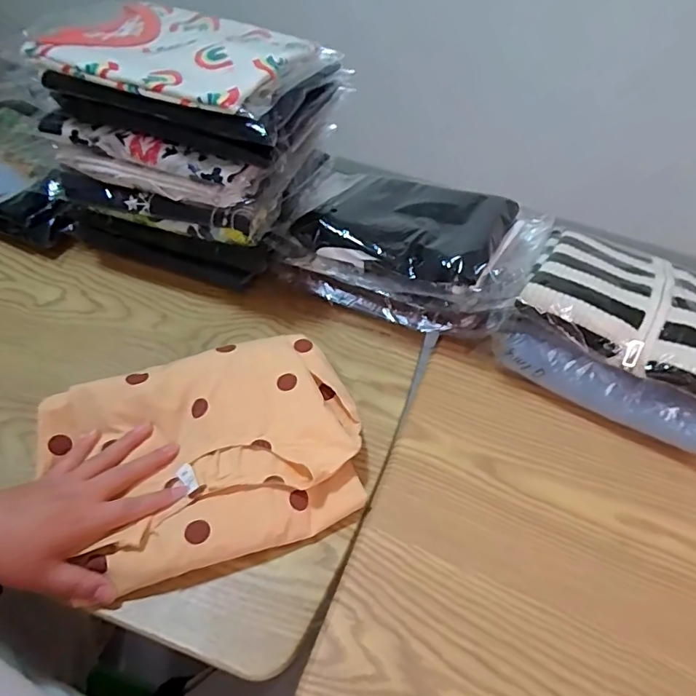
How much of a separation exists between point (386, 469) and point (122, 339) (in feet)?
1.06

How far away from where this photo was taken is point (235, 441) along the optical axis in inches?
17.20

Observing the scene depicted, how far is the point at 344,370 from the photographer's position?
1.835 ft

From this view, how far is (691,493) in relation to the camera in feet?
1.58

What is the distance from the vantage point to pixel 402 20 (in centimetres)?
70.1

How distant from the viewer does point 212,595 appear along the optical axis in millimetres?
400

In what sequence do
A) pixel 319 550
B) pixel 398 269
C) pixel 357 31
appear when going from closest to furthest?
pixel 319 550 → pixel 398 269 → pixel 357 31

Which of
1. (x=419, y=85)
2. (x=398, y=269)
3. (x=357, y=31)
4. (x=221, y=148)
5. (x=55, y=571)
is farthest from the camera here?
(x=419, y=85)

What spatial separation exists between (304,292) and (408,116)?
1.636ft

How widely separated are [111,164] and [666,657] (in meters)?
0.68

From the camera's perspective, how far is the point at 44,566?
363mm

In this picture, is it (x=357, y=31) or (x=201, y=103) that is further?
(x=357, y=31)

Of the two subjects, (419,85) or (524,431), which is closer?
(524,431)

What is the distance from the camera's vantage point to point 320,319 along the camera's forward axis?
603mm

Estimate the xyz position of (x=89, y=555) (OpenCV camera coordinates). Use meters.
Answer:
(-0.199, 0.161, 0.386)

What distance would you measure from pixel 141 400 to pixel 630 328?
0.45 m

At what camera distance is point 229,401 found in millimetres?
453

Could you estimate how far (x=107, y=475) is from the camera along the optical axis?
0.41m

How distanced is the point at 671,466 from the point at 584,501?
4.36 inches

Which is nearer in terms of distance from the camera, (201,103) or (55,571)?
(55,571)

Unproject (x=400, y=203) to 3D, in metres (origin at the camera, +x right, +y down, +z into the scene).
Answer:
(0.062, -0.172, 0.595)

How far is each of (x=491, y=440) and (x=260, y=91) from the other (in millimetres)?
398

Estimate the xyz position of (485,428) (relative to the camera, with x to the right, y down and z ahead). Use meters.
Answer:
(0.142, 0.083, 0.512)
